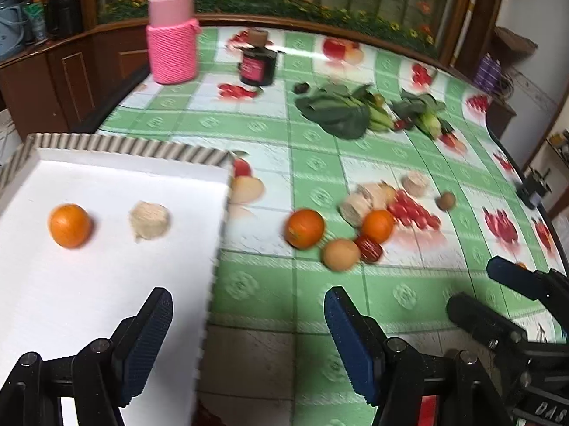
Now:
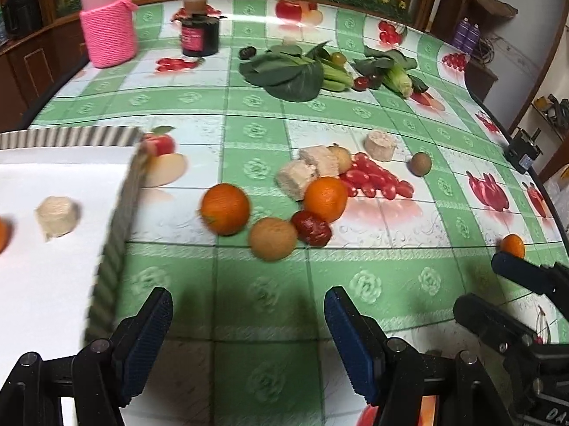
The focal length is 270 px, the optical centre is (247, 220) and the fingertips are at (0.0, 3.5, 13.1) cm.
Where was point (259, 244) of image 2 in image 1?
[332, 258]
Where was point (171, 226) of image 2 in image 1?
[256, 240]
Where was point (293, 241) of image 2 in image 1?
[357, 257]
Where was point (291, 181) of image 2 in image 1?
[353, 210]
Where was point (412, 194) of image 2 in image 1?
[439, 226]
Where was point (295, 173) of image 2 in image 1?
[356, 205]
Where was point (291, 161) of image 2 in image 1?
[350, 194]
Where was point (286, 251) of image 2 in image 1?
[350, 265]
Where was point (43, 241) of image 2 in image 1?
[133, 242]
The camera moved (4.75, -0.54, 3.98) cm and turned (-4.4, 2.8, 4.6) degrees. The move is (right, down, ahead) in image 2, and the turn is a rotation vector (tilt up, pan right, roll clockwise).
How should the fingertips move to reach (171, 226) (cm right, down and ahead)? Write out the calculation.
In image 1: (256, 240)
Lens distortion: small
Corrected for the turn = (256, 240) rotated by (4.4, -2.8, -4.6) degrees = (244, 219)
Disparity in x = 244 − 171 = 73 px
Pixels from centre = 244 − 247 = -3 px
Depth = (focal length × move right − pixels from centre × move ahead) / disparity = (270 × 4.75 − (-3) × 3.98) / 73 = (1282.5 − (-11.94)) / 73 = 1294.44 / 73 = 17.7 cm
Right of the camera = (x − centre x) × depth / focal length = (171 − 247) × 17.7 / 270 = -5.0 cm
Down from the camera = (y − centre y) × depth / focal length = (226 − 220) × 17.7 / 270 = 0.4 cm
From the fingertips = (right, down, depth) − fingertips = (-5.0, 0.4, 17.7) − (0.0, 3.5, 13.1) = (-5.0, -3.1, 4.6) cm
If I closed now, would that point be between the fingertips? no
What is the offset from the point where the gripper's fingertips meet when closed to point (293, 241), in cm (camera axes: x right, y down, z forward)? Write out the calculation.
In image 1: (357, 257)
Lens distortion: too large to triangulate
Depth by eye ≈ 15.5 cm
Right of the camera = (x − centre x) × depth / focal length = (293 − 247) × 15.5 / 270 = 2.6 cm
Down from the camera = (y − centre y) × depth / focal length = (241 − 220) × 15.5 / 270 = 1.2 cm
From the fingertips = (right, down, depth) − fingertips = (2.6, 1.2, 15.5) − (0.0, 3.5, 13.1) = (2.6, -2.3, 2.4) cm
If I closed now, would that point be between the fingertips? no
